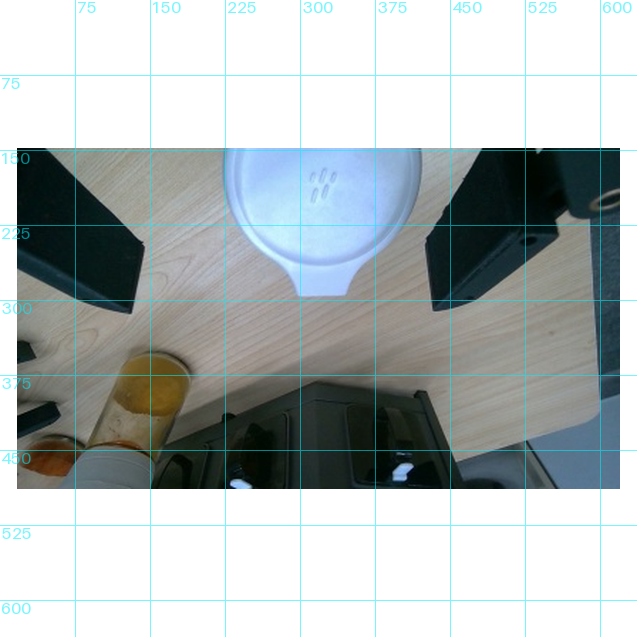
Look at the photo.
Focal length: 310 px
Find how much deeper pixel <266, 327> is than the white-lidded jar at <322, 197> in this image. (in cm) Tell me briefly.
Around 17.1 cm deeper.
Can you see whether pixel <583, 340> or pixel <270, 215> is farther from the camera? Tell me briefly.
Pixel <583, 340>.
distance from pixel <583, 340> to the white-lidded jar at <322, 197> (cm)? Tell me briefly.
Just about 32.4 cm.
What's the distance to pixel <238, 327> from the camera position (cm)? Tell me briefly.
I'd say 26.1 cm.
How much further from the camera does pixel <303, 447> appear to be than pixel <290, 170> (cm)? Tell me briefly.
Roughly 17.5 cm farther from the camera.
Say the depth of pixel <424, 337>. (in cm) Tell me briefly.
I'd estimate 27.6 cm.
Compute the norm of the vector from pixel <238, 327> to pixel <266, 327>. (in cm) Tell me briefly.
Estimated: 2.4 cm.
